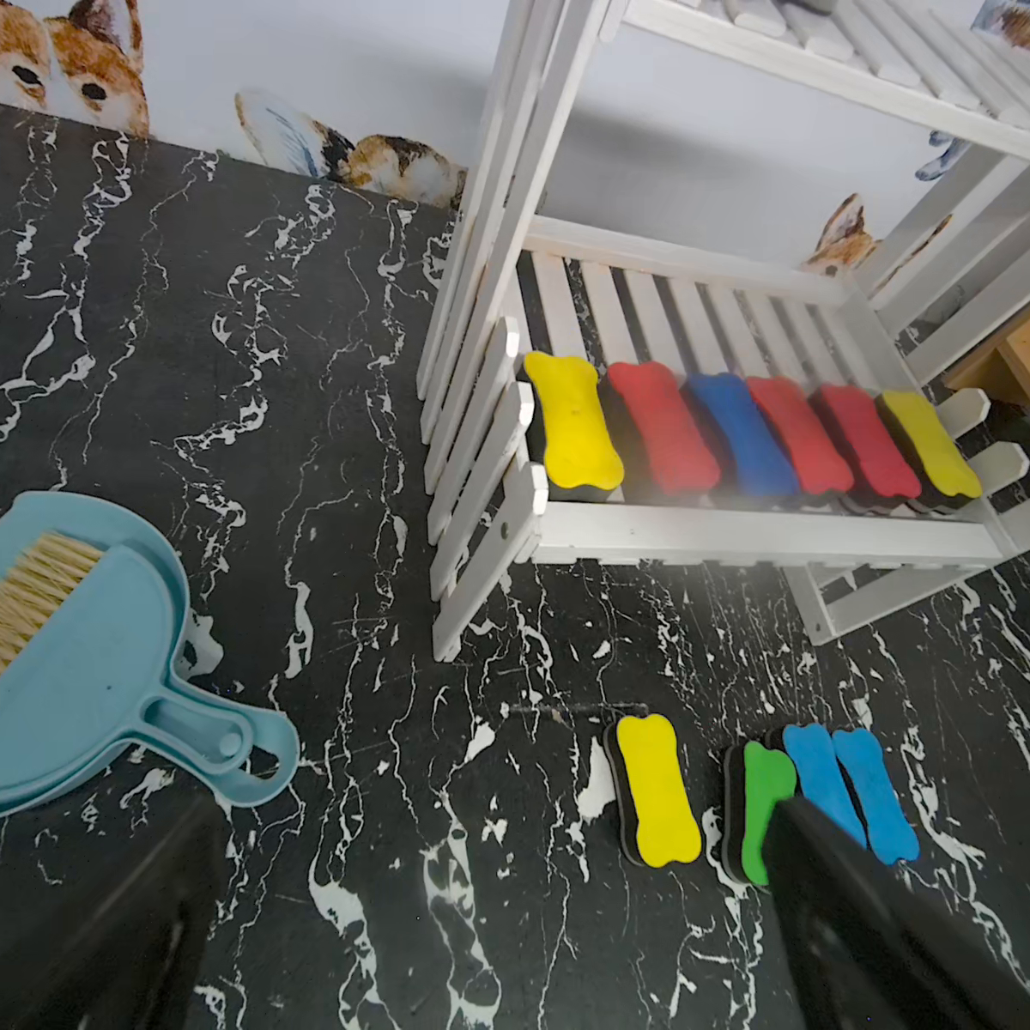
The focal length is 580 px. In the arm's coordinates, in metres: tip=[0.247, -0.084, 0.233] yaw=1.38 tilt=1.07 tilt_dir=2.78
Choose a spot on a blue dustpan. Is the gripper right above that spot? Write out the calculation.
Blue dustpan: pixel (51, 662)
Spot straight below the gripper: (358, 879)
Error right in the image ≈ -0.154 m
Error up in the image ≈ 0.080 m
Image right, in the arm's axes = (cos(yaw), sin(yaw)) = (cos(1.38), sin(1.38)) = (0.190, 0.982)
Image up, in the arm's axes = (-sin(yaw), cos(yaw)) = (-0.982, 0.190)
Move = error right × image right + error up × image up = -0.154 × (0.190, 0.982) + 0.080 × (-0.982, 0.190) = (-0.108, -0.136) m
Goal = tip + move = (0.247, -0.084) + (-0.108, -0.136) = (0.139, -0.220) m
Distance to move = √((-0.108)² + (-0.136)²) = 0.174 m
Lined up (within 0.02 m)? 0.174 ≥ 0.02, so no
